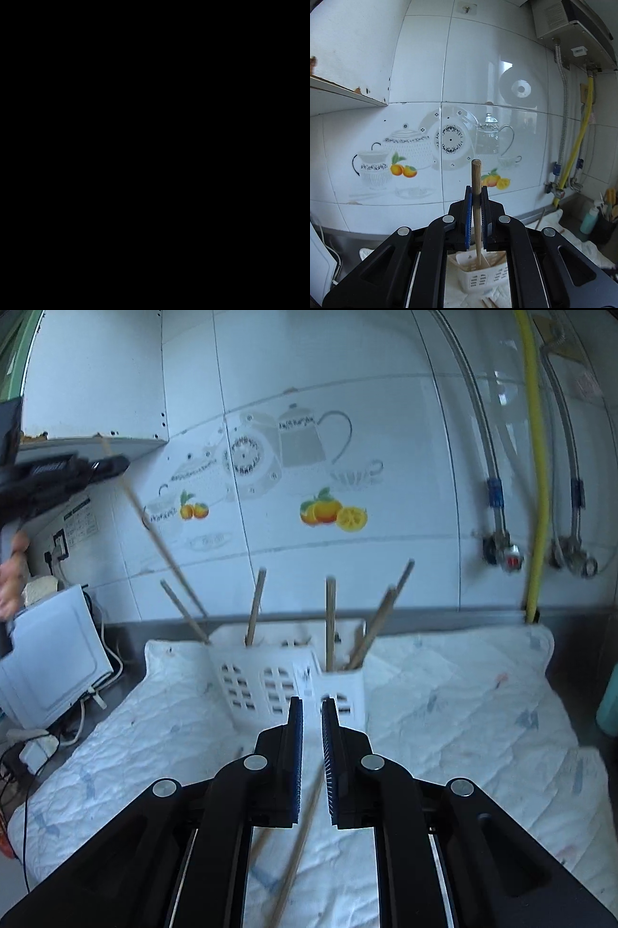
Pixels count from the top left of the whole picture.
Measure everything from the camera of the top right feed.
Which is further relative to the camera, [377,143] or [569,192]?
[569,192]

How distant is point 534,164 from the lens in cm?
42.9

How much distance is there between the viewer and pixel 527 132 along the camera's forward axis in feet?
1.293

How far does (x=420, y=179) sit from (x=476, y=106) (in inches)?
8.75

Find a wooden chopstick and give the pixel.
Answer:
(476, 180)

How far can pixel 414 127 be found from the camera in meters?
0.312

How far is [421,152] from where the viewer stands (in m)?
0.329

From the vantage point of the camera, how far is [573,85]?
41.3cm

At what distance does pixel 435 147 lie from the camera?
33.4cm

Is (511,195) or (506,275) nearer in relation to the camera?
(506,275)

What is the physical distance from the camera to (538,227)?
46.1cm

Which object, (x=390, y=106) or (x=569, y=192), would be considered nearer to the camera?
(x=390, y=106)

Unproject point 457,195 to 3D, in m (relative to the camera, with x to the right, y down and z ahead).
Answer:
(-0.019, 0.111, 0.379)

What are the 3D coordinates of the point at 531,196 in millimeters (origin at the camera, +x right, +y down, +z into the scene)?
(233, 152, 460)

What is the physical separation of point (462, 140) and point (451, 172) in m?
0.082

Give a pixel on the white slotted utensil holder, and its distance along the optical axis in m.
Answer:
(480, 277), 0.244 m

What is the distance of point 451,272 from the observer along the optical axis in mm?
335

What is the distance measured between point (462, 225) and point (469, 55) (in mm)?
362

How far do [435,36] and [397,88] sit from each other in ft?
0.532
